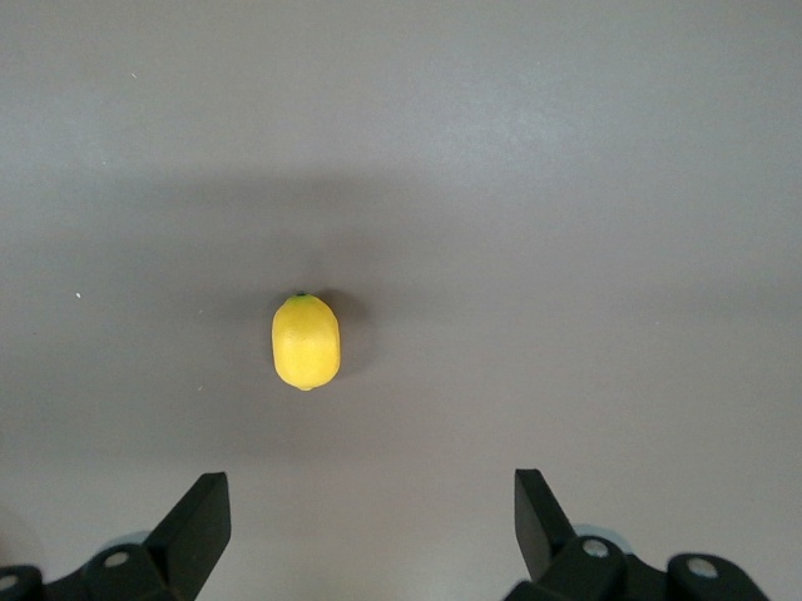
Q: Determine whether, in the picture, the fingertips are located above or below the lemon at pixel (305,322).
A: below
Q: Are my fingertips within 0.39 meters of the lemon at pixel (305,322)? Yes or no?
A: yes
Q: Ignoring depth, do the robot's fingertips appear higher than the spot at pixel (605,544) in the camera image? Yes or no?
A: yes
